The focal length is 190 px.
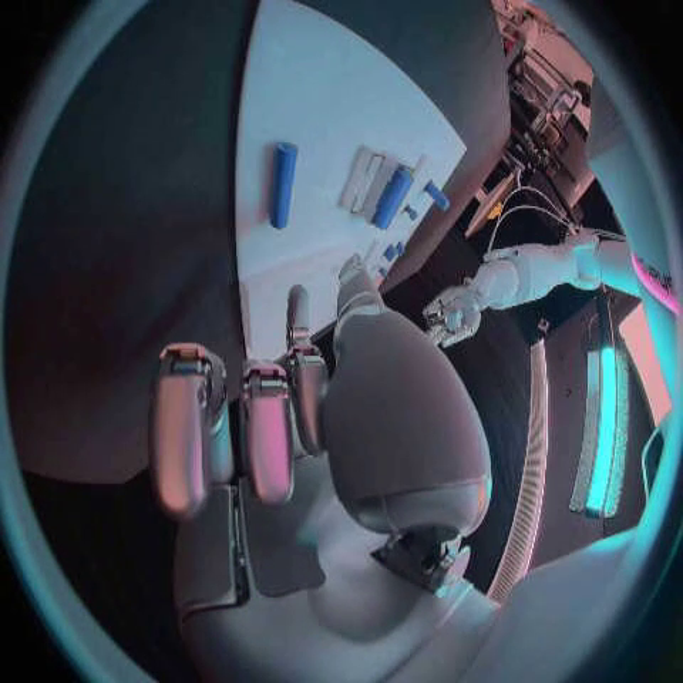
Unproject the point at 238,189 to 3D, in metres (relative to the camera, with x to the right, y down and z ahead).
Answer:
(-0.065, -0.079, 0.102)

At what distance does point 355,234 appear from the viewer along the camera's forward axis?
24.5 centimetres

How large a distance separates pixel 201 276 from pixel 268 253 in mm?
63

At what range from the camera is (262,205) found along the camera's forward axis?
4.89 inches

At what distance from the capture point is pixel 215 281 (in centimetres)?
14.4

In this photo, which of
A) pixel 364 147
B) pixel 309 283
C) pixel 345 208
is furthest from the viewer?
pixel 309 283

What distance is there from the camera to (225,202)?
10.4 centimetres

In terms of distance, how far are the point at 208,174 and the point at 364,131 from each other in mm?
128

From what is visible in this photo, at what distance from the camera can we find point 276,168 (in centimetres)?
10.0

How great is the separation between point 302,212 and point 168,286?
123 mm

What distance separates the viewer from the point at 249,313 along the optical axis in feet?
0.68

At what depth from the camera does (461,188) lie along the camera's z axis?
15.34 inches

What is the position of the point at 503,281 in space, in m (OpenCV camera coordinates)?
(0.355, -0.101, 0.315)

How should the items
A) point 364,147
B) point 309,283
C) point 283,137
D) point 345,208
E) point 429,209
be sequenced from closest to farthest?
1. point 283,137
2. point 364,147
3. point 345,208
4. point 309,283
5. point 429,209

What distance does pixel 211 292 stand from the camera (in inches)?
5.84

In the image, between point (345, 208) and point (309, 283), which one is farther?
point (309, 283)

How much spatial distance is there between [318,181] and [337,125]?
0.04m

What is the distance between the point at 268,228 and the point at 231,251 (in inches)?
1.35

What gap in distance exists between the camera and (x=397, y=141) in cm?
15.6

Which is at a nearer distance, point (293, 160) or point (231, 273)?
point (293, 160)

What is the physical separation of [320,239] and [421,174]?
17.7 cm

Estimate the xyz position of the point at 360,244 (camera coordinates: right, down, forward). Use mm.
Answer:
(35, -115, 275)

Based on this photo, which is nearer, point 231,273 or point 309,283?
point 231,273
